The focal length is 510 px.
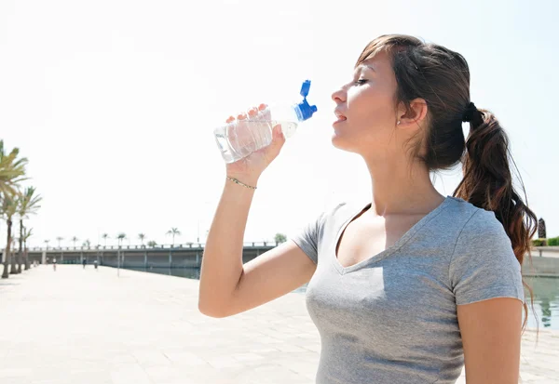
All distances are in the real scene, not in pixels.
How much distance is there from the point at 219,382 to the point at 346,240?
4.37 metres

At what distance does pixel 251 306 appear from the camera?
1.68 m

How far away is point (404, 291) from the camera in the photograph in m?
1.22

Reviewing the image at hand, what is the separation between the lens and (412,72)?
1449mm

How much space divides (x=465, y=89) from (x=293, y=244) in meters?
0.74

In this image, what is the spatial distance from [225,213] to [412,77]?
687mm

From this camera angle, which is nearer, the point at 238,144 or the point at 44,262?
the point at 238,144

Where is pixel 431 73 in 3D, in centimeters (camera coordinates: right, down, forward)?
(44, -34, 147)

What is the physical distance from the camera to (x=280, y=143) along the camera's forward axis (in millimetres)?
1646

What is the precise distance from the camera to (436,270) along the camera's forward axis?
3.98 ft

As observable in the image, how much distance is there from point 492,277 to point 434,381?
31 centimetres

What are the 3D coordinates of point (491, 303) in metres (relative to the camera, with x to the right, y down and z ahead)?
(0.46, 0.25, 1.12)

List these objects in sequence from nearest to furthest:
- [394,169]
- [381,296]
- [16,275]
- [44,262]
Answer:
[381,296], [394,169], [16,275], [44,262]

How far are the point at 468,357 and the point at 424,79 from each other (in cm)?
75

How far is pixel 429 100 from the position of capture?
58.1 inches

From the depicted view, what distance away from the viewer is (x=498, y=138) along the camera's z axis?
1.49 m

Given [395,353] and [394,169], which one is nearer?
[395,353]

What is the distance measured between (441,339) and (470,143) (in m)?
0.61

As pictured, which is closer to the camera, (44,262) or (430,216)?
(430,216)

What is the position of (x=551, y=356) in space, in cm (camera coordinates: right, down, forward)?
(335, 203, 630)

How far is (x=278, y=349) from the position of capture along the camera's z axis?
7188mm

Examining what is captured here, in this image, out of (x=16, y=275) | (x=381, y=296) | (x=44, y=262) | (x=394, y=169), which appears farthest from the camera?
(x=44, y=262)

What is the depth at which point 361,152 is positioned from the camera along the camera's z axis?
1.50 meters
